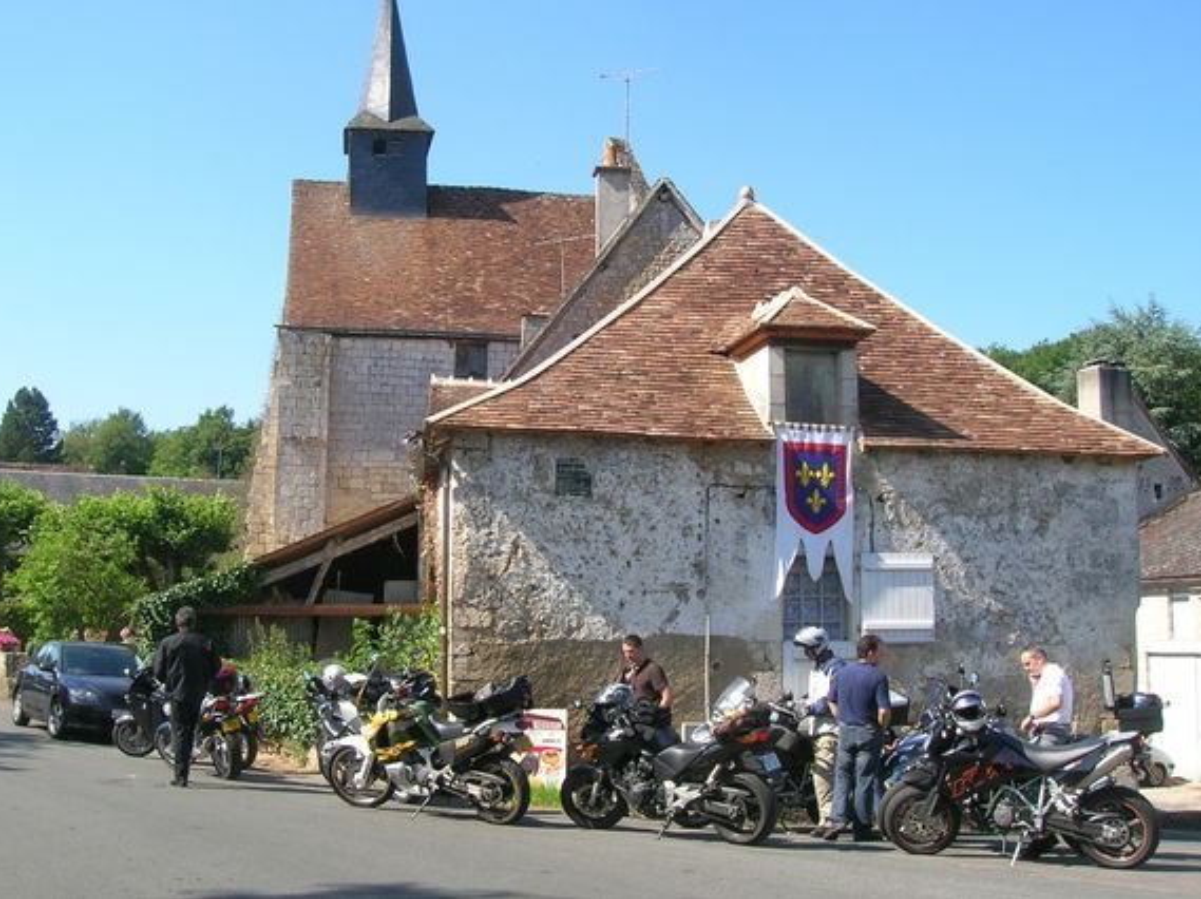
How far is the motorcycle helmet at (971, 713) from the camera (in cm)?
1079.7
